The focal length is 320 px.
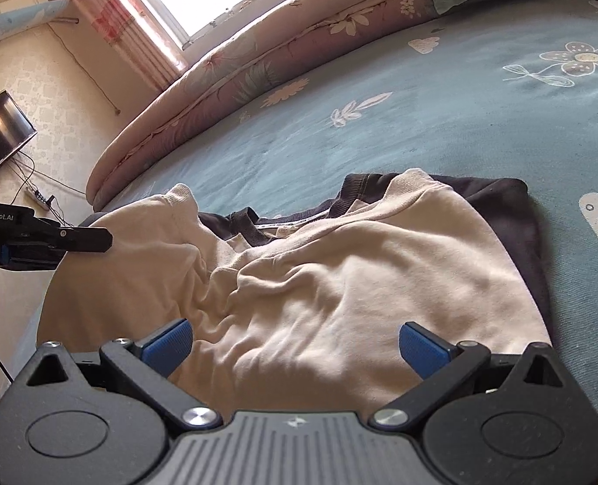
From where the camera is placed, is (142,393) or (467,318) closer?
(142,393)

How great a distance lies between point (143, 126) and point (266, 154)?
2.695 feet

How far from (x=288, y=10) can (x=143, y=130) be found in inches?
28.14

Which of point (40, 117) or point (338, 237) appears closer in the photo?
point (338, 237)

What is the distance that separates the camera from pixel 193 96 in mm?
1001

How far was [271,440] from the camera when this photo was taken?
49mm

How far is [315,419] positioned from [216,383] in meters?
0.222

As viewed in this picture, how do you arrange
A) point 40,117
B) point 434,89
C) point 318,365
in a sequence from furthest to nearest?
point 40,117 > point 434,89 > point 318,365

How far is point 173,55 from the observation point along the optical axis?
85.84 inches

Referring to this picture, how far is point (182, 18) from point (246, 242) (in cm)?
280.3

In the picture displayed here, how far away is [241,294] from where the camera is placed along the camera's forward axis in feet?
0.984

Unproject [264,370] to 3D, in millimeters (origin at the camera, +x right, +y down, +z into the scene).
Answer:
(-25, 96, 229)

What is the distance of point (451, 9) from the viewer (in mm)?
636

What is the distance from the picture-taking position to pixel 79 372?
6.3 centimetres

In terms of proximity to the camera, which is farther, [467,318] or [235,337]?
[235,337]

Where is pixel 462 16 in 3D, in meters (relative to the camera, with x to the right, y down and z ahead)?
(0.415, -0.575, 0.596)

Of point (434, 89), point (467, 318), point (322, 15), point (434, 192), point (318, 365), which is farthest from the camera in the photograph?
point (322, 15)

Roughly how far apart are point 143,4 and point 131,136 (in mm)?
1824

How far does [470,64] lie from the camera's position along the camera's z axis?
41.5 centimetres

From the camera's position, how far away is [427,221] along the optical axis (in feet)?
0.797

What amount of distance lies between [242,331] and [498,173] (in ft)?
0.895

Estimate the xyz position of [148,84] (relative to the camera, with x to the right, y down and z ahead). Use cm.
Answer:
(-127.9, -136.1, 232.8)

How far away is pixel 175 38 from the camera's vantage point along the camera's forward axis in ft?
7.298
